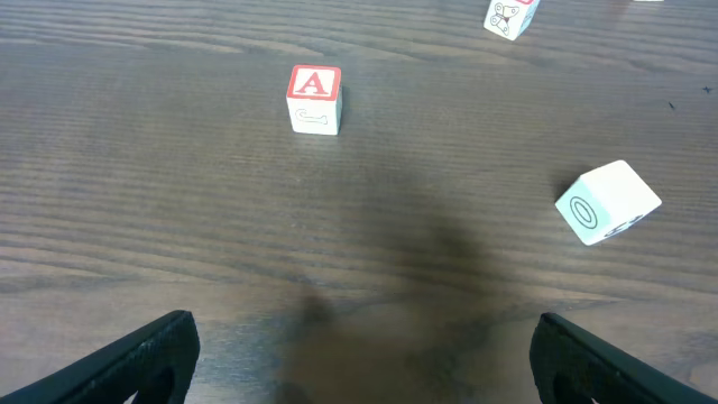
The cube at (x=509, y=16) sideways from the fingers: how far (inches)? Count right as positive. +4.5
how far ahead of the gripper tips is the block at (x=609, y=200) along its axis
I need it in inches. 3.7
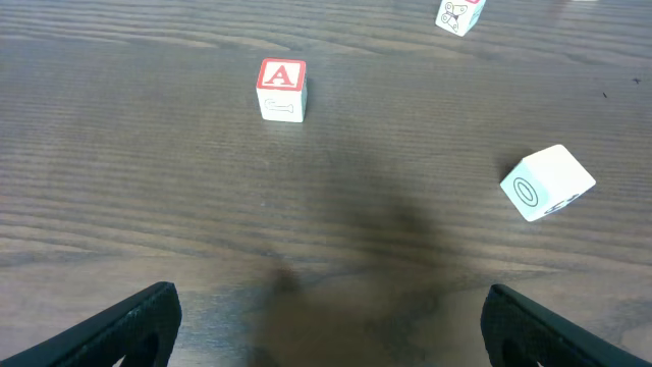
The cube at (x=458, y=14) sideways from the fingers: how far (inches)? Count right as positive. +4.4
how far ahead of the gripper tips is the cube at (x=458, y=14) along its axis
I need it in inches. 9.7
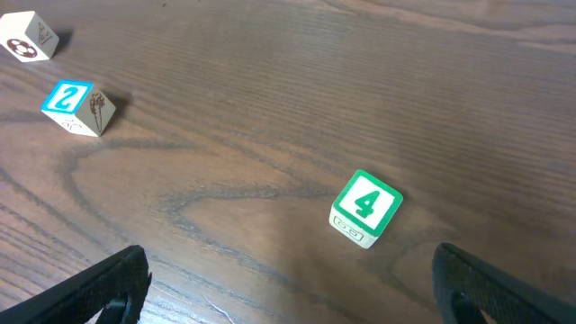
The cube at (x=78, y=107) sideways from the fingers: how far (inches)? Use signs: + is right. -5.8
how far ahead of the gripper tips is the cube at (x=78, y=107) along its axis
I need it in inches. 5.1
